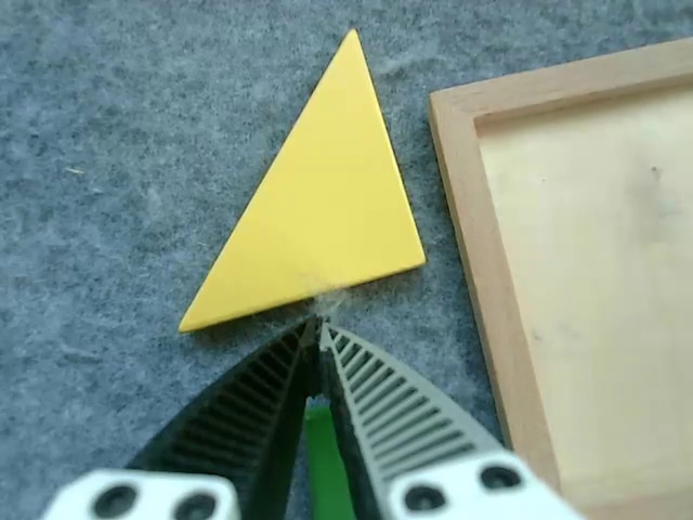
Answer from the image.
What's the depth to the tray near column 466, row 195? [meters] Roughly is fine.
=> about 0.13m
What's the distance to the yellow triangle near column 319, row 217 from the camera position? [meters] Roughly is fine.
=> about 0.13m
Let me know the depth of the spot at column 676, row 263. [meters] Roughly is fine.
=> about 0.13m
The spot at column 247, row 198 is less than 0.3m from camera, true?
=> yes
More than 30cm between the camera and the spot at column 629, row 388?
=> no
